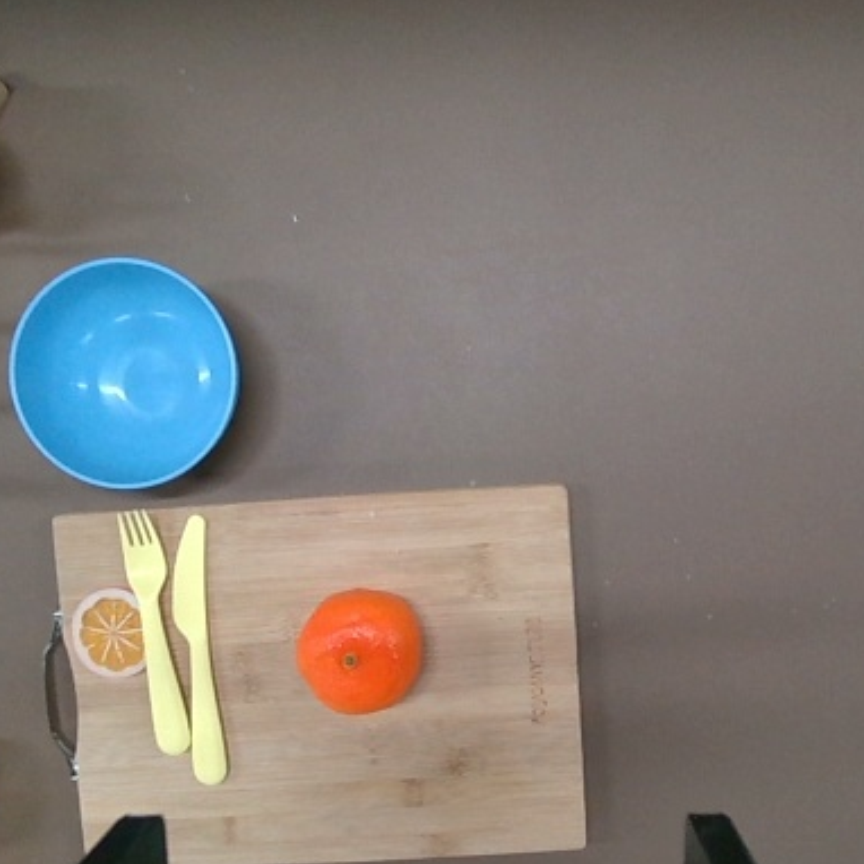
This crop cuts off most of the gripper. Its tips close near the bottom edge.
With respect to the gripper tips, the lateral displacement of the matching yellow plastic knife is 7.0 inches to the left.
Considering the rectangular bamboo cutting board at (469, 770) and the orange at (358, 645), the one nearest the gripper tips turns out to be the orange.
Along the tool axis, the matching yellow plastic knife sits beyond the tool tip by 15.4 inches.
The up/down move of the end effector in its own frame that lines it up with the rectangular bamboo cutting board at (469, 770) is 5.7 inches down.
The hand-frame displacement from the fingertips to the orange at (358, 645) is 2.5 inches to the left, 1.9 inches down and 13.2 inches forward.
